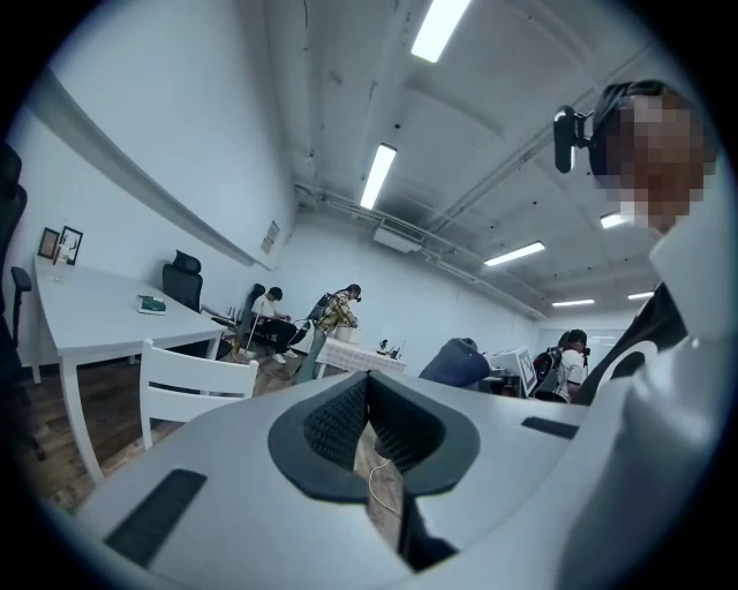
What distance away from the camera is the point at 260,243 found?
2.357 metres

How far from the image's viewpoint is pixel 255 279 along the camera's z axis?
276.6 cm

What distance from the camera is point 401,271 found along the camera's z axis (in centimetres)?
363.0

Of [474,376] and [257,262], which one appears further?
[257,262]

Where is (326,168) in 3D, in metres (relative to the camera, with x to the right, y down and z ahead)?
(-0.633, -1.938, 2.366)

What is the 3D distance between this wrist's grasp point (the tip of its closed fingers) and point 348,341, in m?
2.152

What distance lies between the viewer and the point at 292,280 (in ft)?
10.478

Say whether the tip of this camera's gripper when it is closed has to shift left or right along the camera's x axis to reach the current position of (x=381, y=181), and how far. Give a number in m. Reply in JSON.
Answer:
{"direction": "right", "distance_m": 0.160}

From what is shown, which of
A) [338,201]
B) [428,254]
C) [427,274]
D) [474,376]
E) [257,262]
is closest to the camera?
[474,376]

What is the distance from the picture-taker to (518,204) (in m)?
2.086

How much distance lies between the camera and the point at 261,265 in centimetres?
276.5

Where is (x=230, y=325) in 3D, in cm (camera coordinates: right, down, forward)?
(-127.5, 31.6, 135.7)

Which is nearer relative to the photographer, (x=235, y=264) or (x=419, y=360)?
(x=235, y=264)

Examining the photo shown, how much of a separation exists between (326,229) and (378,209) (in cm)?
113.8

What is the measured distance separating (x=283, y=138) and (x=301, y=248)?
6.494ft

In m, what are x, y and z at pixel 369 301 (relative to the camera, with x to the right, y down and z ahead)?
(0.046, 0.192, 3.426)

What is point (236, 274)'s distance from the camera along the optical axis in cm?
217.7

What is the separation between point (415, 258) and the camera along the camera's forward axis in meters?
3.725

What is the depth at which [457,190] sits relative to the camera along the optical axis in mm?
2188

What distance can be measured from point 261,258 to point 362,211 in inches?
75.99

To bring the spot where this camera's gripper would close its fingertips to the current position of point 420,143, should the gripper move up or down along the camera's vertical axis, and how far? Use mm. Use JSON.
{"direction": "up", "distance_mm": 1860}

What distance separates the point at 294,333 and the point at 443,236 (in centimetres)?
360.1

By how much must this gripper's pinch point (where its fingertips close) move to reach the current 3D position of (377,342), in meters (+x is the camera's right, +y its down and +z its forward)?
(0.197, 0.959, 3.233)

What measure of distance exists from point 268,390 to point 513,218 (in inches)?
172.94

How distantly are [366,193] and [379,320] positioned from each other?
7.566 feet

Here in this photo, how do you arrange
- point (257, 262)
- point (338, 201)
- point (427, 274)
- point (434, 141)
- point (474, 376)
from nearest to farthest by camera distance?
point (474, 376) → point (434, 141) → point (257, 262) → point (338, 201) → point (427, 274)

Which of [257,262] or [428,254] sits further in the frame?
[428,254]
